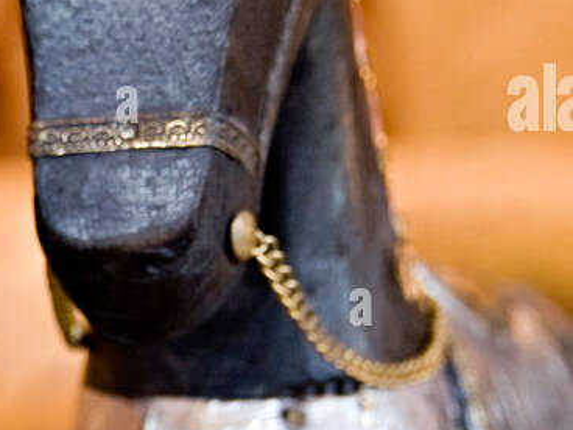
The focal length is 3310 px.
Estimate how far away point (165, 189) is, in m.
0.499
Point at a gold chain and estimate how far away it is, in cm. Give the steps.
Location: (332, 343)
Edge pixels: (235, 250), (430, 377)
Size in pixels = √((430 - 235)² + (377 - 250)²) = 233 px
True size ≈ 3.9 cm
Distance = focal length × true size / size in pixels = 3310 × 3.9 / 233 = 55.4 cm
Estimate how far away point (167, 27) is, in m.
0.508
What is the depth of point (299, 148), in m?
0.563
